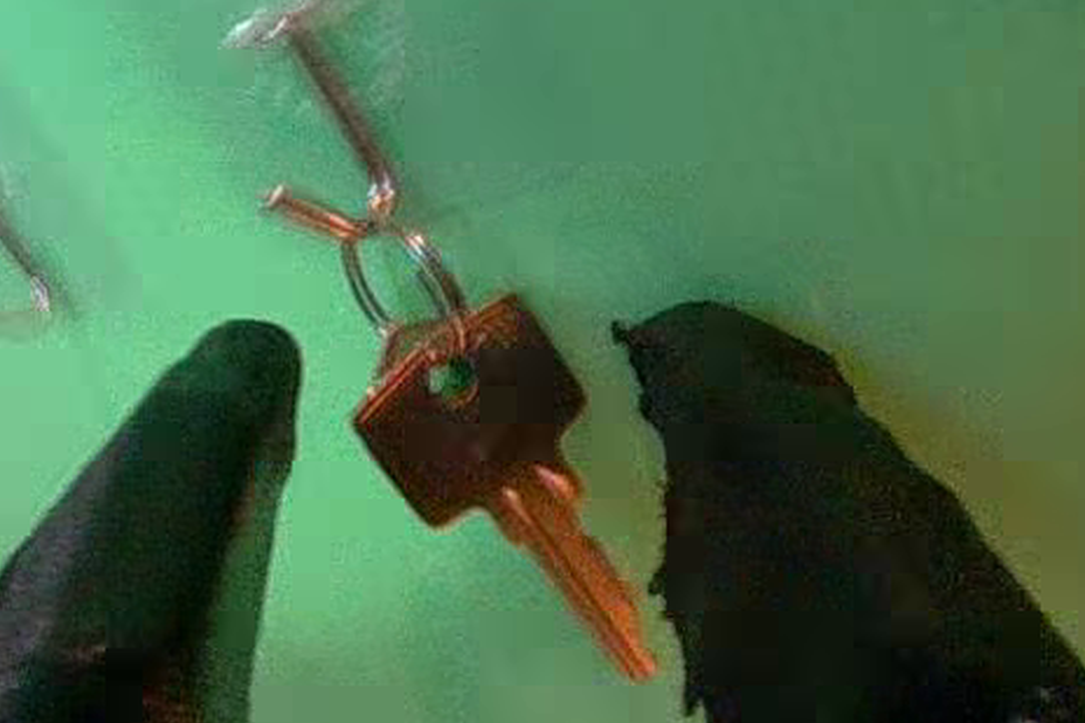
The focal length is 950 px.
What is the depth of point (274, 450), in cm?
9.0
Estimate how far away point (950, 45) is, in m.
0.069
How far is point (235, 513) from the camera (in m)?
0.073
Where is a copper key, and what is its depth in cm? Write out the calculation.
Position in the image: (475, 448)
Edges: (424, 341), (648, 678)
Span in the image = √((648 - 424)² + (678 - 341)²) = 405 px
True span ≈ 4.9 cm
Distance = focal length × true span / span in the image = 950 × 4.9 / 405 = 11.5 cm
